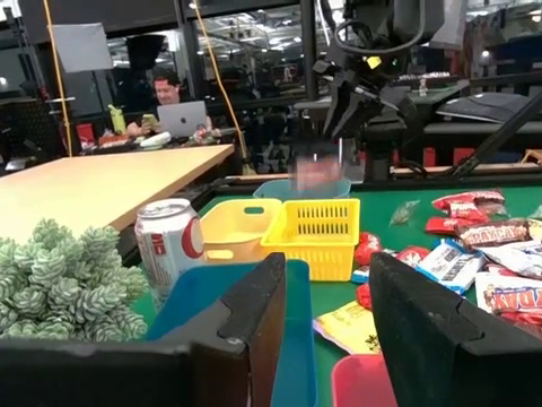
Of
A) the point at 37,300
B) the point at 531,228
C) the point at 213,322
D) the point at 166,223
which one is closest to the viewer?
the point at 213,322

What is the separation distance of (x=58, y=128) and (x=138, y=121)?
2.794ft

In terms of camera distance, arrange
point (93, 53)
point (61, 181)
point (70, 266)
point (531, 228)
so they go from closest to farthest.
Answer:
point (70, 266), point (531, 228), point (61, 181), point (93, 53)

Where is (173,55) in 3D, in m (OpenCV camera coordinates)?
(-0.924, -1.396, 3.495)

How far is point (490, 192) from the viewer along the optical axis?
0.597 meters

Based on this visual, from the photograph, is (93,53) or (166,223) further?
(93,53)

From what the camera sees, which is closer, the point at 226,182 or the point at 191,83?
the point at 226,182

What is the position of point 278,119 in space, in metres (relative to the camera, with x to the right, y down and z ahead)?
(0.071, -0.799, 3.487)

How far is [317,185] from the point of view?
1.983 feet

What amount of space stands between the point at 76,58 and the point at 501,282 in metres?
3.728

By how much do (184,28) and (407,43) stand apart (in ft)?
11.020

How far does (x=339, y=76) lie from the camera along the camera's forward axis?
550 mm

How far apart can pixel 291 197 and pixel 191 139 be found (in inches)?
66.67

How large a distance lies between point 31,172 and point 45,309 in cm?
123.4

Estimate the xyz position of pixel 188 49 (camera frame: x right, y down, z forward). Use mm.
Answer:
(-764, -1421, 3398)

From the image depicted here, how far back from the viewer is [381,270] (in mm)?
91

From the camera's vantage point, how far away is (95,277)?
304 mm

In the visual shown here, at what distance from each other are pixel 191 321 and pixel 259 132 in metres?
3.541

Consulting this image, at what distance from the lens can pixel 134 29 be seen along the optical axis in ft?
11.261

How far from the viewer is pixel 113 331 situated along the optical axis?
0.278 meters

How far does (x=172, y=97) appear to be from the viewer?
10.997 feet

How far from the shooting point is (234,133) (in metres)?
2.568

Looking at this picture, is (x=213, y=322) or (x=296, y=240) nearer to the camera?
(x=213, y=322)
